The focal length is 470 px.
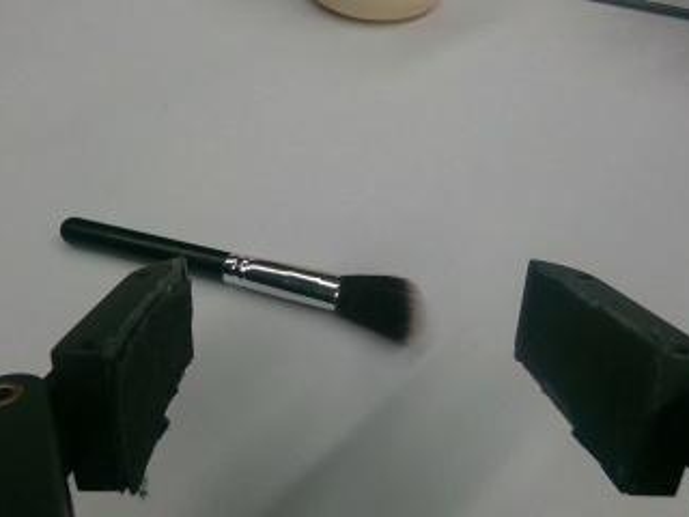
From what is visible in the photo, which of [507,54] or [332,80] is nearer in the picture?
[332,80]

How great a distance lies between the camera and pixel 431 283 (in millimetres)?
202

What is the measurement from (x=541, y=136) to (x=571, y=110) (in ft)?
0.114

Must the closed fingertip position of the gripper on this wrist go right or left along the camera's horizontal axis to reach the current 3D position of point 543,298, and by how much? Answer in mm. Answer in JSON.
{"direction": "right", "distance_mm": 36}

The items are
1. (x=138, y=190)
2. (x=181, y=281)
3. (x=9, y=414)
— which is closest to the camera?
(x=9, y=414)

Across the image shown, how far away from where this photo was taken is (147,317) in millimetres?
75

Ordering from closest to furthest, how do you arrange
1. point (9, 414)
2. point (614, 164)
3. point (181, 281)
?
point (9, 414), point (181, 281), point (614, 164)

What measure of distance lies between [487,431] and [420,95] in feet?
0.626

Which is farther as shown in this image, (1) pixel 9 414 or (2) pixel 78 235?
(2) pixel 78 235

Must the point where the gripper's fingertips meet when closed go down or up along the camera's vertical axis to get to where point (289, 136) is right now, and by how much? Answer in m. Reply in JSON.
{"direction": "up", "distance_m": 0.072}

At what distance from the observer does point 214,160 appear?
232 millimetres

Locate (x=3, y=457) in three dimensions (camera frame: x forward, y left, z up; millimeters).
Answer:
(50, 39, -23)

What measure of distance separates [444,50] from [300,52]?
0.094 metres

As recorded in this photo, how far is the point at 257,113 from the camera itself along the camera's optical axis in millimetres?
255

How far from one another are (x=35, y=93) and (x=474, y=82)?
0.254 meters

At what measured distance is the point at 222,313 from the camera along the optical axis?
7.21 inches

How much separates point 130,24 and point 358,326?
10.02 inches

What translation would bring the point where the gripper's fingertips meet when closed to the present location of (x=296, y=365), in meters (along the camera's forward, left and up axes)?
(0.060, 0.021, -0.032)

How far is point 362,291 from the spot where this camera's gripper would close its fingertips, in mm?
73

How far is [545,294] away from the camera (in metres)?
0.092

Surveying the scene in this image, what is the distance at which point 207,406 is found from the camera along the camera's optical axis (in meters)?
0.162

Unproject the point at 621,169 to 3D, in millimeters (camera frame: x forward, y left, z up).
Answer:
(256, -146, 47)

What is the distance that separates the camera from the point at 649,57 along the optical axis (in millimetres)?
324

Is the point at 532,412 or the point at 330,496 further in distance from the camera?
the point at 532,412

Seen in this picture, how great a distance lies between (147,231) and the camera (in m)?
0.202

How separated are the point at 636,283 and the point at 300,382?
0.155 meters

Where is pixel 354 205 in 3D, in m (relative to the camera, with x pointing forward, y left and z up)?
(0.223, -0.004, 0.025)
